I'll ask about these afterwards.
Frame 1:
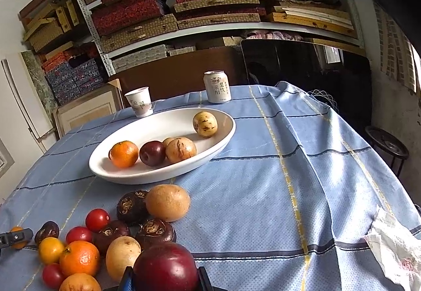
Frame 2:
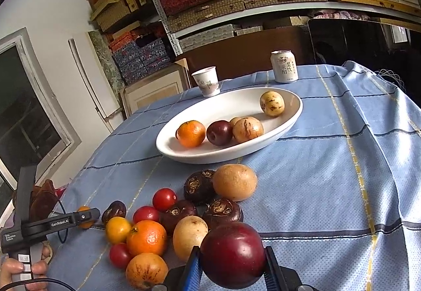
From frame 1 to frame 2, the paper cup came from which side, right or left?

left

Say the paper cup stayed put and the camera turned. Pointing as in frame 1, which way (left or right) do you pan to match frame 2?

left

